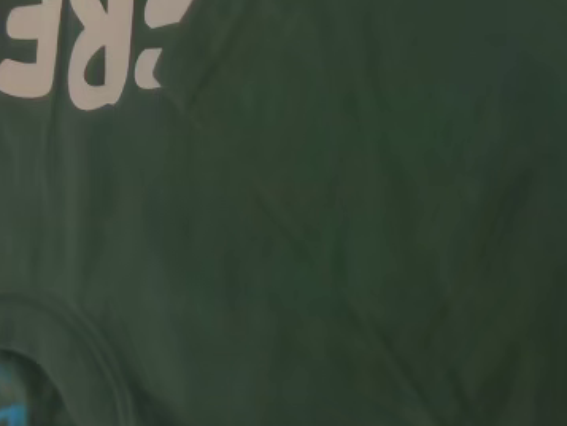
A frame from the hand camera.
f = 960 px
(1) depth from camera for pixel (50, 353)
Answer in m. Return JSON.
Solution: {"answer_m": 0.329}
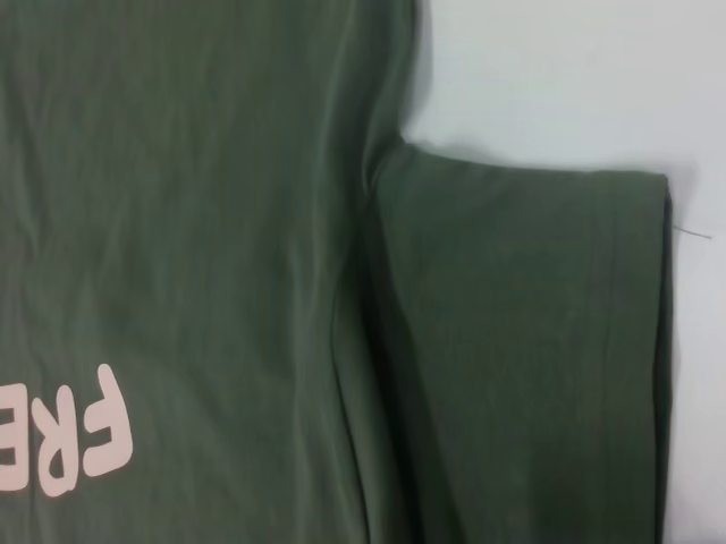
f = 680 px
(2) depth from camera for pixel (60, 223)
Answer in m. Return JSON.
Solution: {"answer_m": 0.351}
